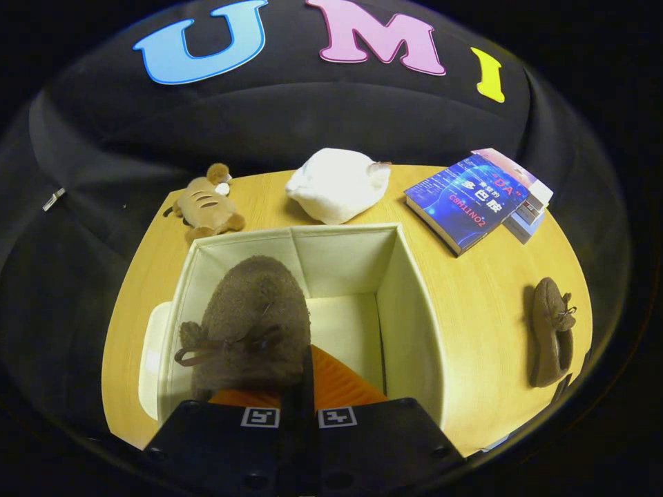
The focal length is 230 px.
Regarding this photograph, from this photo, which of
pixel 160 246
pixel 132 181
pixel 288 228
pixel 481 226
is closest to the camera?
pixel 288 228

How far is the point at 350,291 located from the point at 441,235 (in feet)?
0.689

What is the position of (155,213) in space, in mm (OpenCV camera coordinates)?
(-603, -150, 608)

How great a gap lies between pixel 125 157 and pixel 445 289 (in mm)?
879

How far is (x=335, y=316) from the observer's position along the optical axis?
297 millimetres

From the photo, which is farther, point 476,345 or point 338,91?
point 338,91

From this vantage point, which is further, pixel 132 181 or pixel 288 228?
pixel 132 181

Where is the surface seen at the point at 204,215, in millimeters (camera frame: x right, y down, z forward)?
(-234, -75, 372)

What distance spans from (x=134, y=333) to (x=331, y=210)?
447 millimetres

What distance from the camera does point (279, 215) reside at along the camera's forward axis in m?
0.438

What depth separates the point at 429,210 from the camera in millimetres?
386

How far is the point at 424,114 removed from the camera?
49.6 centimetres

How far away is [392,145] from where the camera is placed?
0.586 metres

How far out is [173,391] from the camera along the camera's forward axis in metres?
0.101

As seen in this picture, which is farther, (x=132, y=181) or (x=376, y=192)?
(x=132, y=181)

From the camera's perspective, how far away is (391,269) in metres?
0.238

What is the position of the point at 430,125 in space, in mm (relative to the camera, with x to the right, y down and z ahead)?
(309, -417, 532)

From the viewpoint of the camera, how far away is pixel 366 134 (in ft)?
1.791

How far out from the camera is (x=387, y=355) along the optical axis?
0.791 ft

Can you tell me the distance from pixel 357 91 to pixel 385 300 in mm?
537

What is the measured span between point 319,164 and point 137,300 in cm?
45.7

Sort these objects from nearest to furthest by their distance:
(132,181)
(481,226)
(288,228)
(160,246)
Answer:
(288,228) < (481,226) < (160,246) < (132,181)

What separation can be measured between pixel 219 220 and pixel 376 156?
0.484 metres
